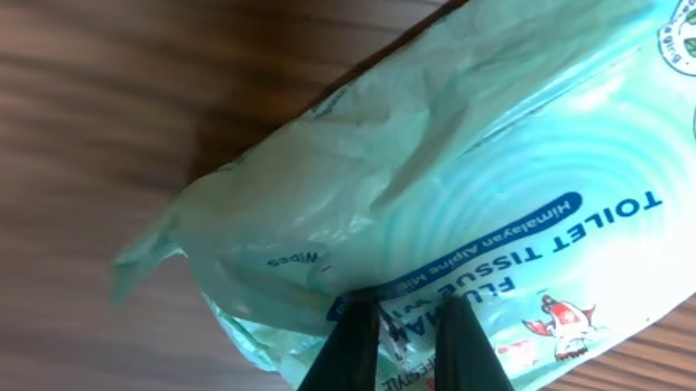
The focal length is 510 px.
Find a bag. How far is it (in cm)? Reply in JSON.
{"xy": [565, 156], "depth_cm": 9.1}
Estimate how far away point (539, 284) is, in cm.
9.7
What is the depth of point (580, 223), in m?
0.094
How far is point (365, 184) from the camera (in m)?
0.092
